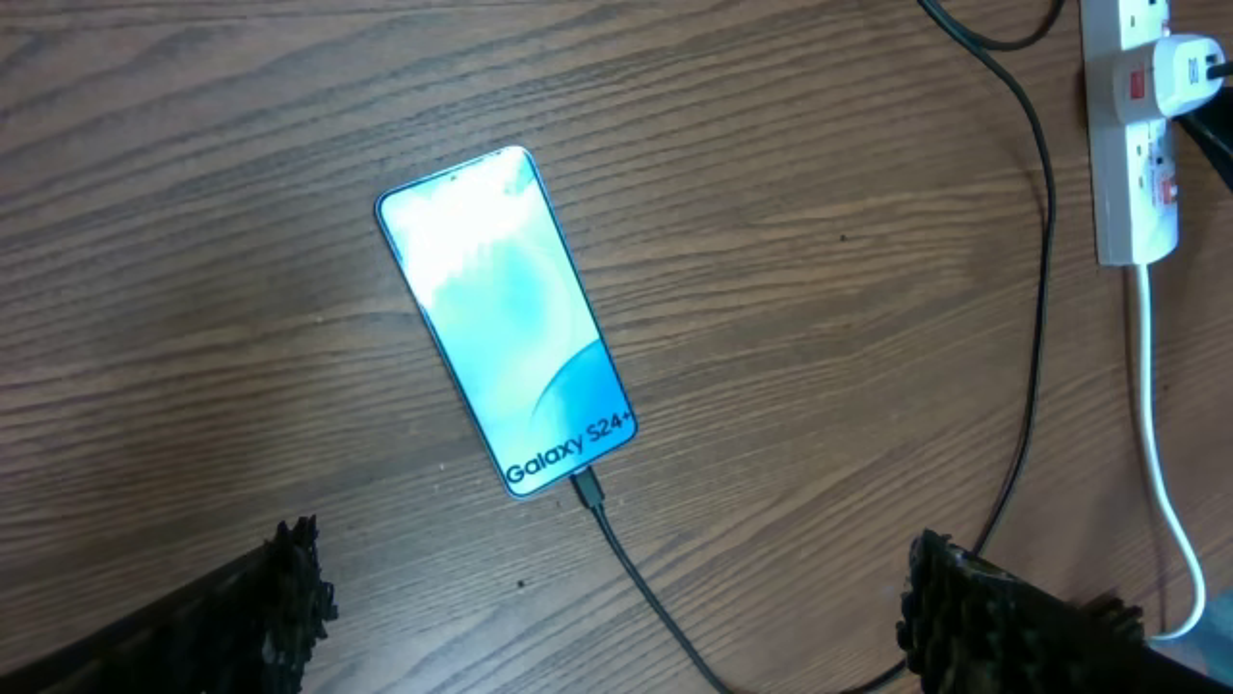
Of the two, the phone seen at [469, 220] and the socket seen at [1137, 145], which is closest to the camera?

The phone

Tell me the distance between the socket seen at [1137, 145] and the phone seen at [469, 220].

Roughly 46.9 cm

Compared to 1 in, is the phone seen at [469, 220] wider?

Yes

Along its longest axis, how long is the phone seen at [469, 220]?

Roughly 15.7 cm

